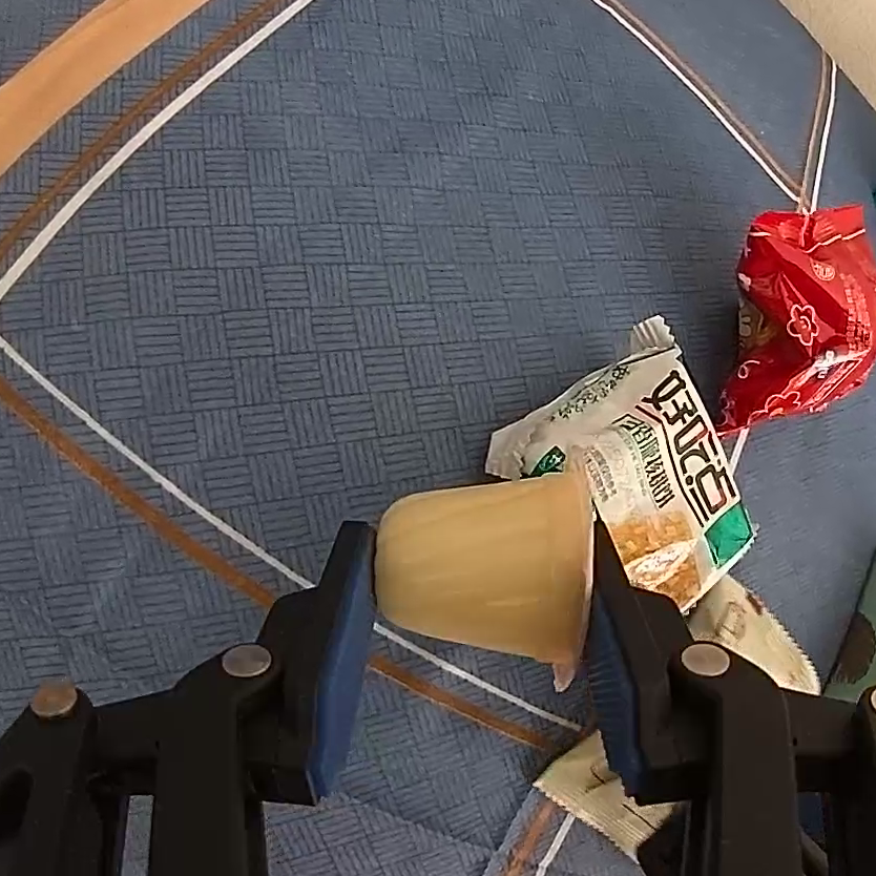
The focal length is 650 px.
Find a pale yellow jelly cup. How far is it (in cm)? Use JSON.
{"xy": [489, 565], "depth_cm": 10.1}
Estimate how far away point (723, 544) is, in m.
0.162
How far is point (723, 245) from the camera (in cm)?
22.0
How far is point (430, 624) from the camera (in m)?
0.105
